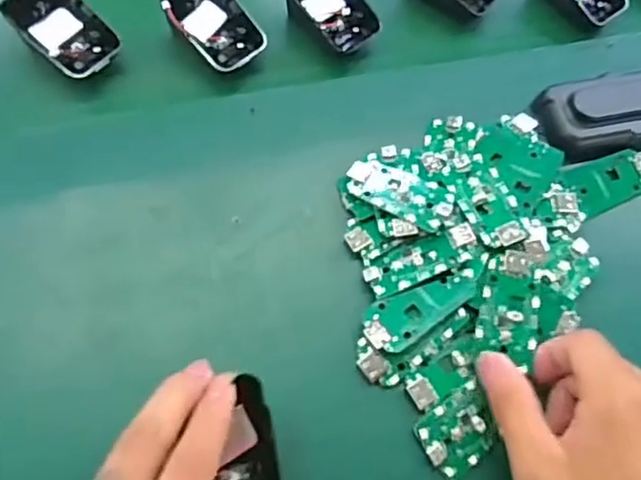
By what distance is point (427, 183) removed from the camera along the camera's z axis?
15.11 inches

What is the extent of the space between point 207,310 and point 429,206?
13.7 centimetres

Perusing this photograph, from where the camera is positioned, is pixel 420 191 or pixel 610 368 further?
pixel 420 191

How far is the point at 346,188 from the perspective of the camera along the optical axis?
0.390 meters

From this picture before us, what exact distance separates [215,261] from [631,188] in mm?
265

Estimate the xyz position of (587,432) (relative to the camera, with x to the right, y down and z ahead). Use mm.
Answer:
(118, 82, 298)

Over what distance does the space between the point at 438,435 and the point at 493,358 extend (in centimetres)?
4.7

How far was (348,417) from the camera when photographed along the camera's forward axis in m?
0.355

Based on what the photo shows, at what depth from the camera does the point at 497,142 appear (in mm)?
400

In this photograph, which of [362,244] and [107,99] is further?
[107,99]

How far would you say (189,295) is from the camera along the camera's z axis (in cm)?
36.9

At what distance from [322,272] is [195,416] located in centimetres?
11.5

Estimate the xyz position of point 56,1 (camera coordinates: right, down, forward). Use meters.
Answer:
(-0.172, -0.156, 0.408)

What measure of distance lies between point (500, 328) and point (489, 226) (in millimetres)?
56

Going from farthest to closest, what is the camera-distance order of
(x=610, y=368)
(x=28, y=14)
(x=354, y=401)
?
(x=28, y=14)
(x=354, y=401)
(x=610, y=368)

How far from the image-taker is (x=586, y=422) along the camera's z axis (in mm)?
299

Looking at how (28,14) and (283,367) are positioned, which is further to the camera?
(28,14)

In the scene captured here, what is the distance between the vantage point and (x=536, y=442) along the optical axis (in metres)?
0.312

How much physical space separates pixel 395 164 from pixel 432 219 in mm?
45

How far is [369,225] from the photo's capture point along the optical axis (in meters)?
0.378

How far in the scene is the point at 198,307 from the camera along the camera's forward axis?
0.368m

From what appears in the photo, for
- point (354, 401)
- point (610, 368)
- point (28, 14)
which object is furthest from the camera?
point (28, 14)

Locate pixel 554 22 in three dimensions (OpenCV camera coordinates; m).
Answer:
(0.182, -0.170, 0.477)
